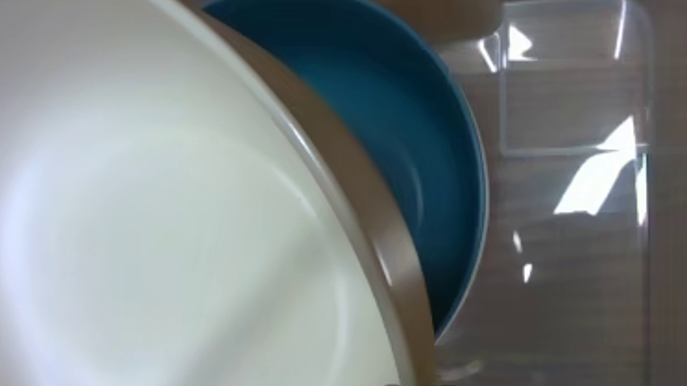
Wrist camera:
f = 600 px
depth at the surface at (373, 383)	15.0 cm.
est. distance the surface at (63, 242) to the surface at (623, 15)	24.9 cm.
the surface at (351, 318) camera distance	15.2 cm.
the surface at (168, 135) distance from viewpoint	15.7 cm.
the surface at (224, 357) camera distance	16.5 cm.
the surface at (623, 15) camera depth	27.0 cm.
